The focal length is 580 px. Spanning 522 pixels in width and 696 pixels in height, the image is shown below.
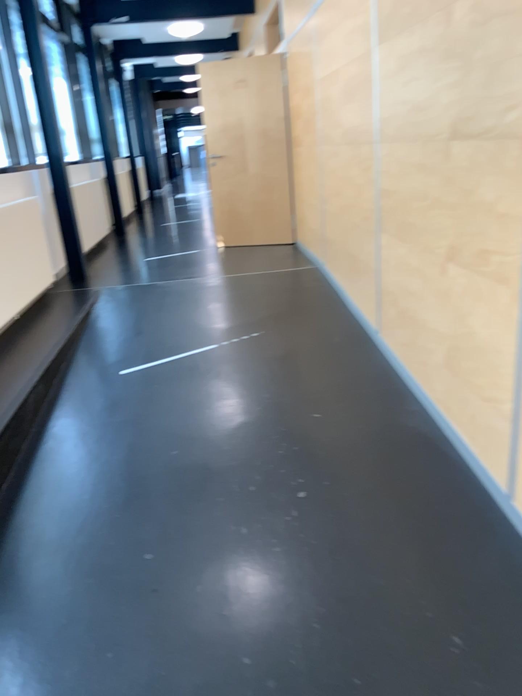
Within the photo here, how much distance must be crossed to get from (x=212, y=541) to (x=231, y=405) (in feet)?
3.35

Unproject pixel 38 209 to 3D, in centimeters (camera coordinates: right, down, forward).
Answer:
(-187, -111, 485)

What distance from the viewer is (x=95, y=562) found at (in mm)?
2092

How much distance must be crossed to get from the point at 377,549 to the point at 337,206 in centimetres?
289

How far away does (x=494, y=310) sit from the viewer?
6.87ft

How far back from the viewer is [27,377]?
312 cm

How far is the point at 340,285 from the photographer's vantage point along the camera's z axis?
4.53m

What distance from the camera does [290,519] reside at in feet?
7.34

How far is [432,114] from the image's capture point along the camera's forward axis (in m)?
2.48

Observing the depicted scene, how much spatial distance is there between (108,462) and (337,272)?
2.55 m

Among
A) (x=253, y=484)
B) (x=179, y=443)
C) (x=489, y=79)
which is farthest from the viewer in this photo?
(x=179, y=443)

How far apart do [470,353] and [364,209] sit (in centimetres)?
157

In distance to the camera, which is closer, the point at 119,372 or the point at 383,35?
the point at 383,35

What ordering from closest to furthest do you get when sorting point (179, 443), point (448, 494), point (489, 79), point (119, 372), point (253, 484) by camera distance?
1. point (489, 79)
2. point (448, 494)
3. point (253, 484)
4. point (179, 443)
5. point (119, 372)

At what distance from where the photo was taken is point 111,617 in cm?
187

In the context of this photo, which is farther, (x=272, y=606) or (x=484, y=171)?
(x=484, y=171)

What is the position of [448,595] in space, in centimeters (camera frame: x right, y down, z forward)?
(61, 82, 184)

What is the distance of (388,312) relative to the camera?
3381 mm

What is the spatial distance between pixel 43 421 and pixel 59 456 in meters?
0.38

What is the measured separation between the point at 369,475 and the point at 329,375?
0.96 metres

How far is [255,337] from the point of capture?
155 inches

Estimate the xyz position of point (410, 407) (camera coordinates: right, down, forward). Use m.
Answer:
(0.77, 0.34, 2.93)

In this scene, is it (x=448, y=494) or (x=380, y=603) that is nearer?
(x=380, y=603)
